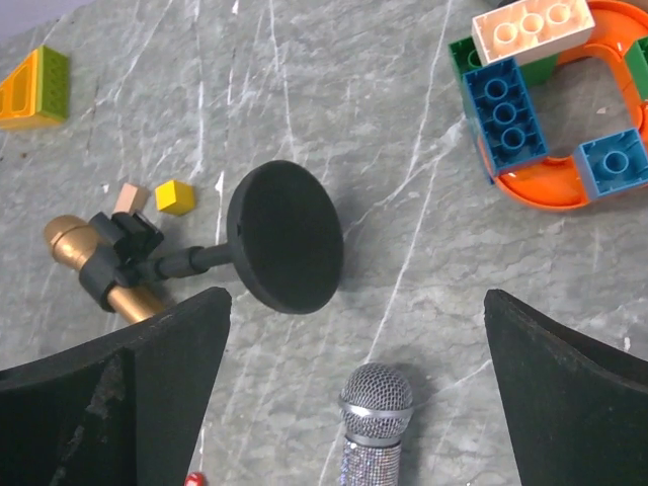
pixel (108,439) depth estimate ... 3.4 inches
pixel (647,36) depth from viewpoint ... 9.0 inches
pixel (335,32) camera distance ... 15.8 inches
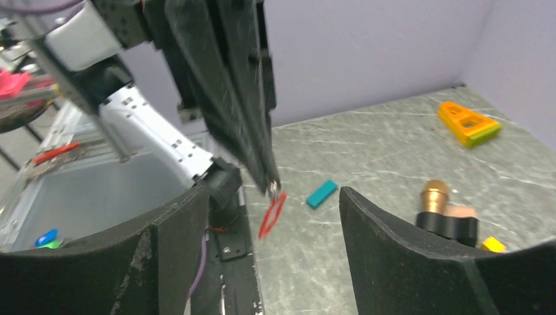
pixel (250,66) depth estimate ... 6.9 inches
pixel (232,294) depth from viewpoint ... 19.1 inches
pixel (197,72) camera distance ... 6.6 inches
